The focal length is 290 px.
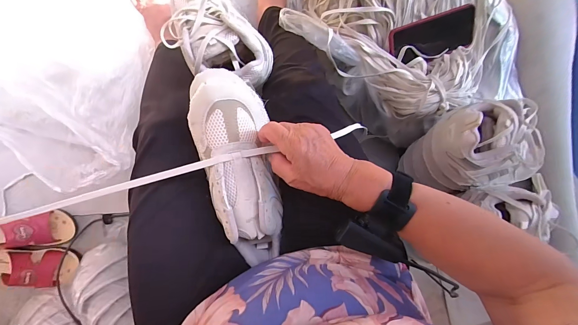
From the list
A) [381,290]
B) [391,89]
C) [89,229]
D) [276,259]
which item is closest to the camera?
[381,290]

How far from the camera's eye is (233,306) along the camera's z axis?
0.942 feet

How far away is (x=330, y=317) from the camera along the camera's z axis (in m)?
0.265

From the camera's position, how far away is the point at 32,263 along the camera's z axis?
65.9 centimetres

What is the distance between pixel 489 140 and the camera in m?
0.461

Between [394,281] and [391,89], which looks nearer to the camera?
[394,281]

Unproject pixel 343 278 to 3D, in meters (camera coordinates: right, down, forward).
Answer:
(0.057, 0.122, 0.301)

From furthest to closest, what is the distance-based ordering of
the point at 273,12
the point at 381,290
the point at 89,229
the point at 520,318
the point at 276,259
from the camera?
the point at 89,229
the point at 273,12
the point at 276,259
the point at 381,290
the point at 520,318

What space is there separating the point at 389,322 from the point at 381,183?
0.412 feet

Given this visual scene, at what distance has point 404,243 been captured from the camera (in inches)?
12.14

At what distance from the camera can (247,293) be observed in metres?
0.299

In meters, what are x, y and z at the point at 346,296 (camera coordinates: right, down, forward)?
(0.057, 0.133, 0.282)

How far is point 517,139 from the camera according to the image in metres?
0.454

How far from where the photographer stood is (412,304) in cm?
32.7

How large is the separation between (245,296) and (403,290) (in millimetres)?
187

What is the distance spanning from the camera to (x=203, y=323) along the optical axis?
0.937ft

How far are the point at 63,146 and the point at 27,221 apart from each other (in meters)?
0.179

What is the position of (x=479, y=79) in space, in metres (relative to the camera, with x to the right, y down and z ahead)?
(0.411, -0.179, 0.617)

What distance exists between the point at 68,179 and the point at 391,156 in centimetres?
74.0

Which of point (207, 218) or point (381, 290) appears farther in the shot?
point (207, 218)

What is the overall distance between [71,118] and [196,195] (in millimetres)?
412

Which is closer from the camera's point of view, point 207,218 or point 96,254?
point 207,218

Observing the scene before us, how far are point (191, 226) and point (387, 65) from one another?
0.451m
